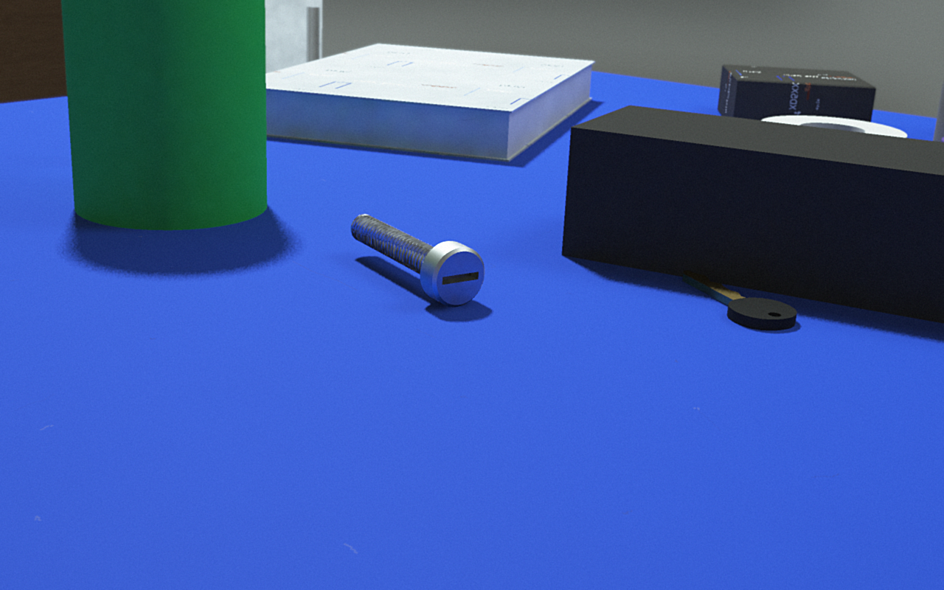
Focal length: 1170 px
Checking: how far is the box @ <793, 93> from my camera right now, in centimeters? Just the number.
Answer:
67
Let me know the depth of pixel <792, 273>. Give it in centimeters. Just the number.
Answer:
38
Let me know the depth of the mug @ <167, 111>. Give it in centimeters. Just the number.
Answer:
41
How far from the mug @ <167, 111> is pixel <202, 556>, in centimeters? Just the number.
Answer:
23
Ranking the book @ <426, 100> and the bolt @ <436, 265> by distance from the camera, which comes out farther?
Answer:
book
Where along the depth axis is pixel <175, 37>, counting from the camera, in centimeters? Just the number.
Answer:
40
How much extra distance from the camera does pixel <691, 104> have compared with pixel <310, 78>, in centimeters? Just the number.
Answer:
14
